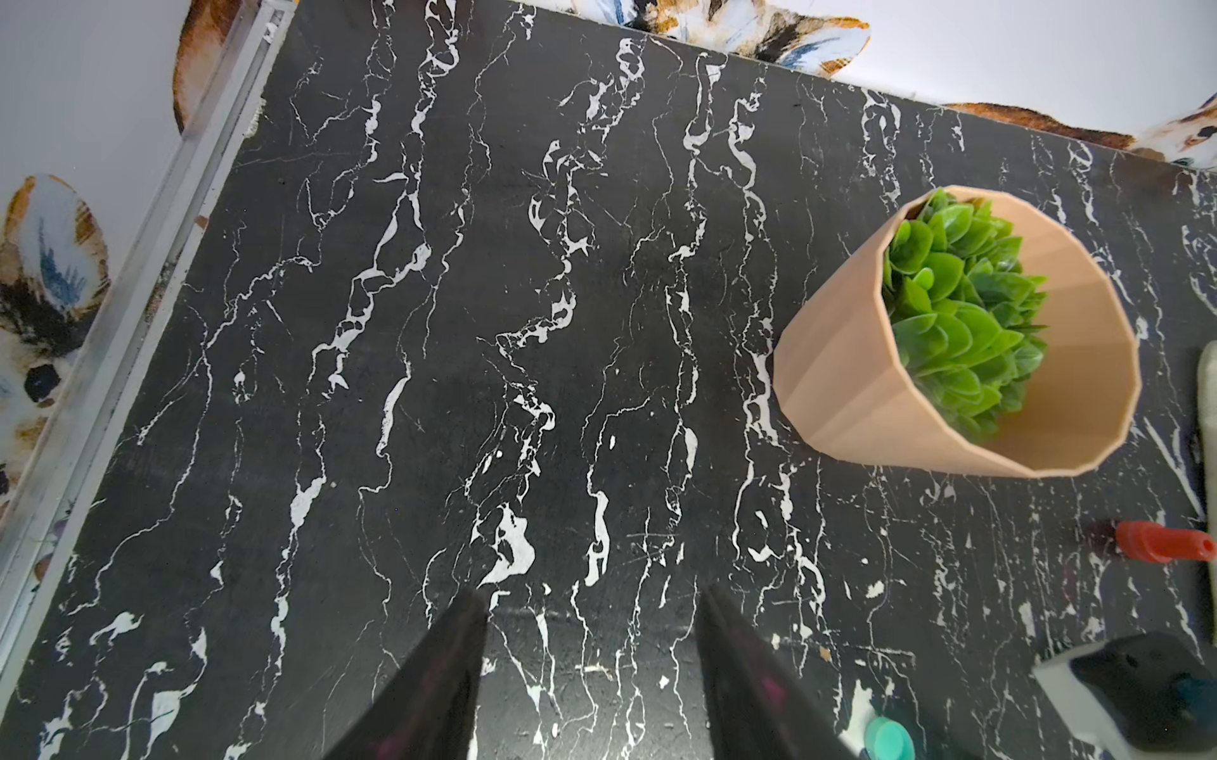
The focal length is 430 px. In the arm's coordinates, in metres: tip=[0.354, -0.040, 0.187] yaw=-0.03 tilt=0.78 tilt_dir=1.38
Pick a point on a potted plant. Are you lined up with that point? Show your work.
Potted plant: pixel (955, 330)
Spot straight below the gripper: (552, 549)
Offset right in the picture: about 0.168 m
Offset up in the picture: about 0.091 m
Picture right, in the arm's axes = (cos(yaw), sin(yaw)) = (cos(-0.03), sin(-0.03)) = (1.000, -0.030)
Picture up, in the arm's axes = (-sin(yaw), cos(yaw)) = (0.030, 1.000)
Move = offset right * picture right + offset up * picture up = 0.168 * (1.000, -0.030) + 0.091 * (0.030, 1.000) = (0.171, 0.086) m
New position = tip + move = (0.354, -0.040) + (0.171, 0.086) = (0.525, 0.046) m
Length of the move = sqrt(0.171^2 + 0.086^2) = 0.191 m
Lined up (within 0.02 m)? 0.191 >= 0.02, so no
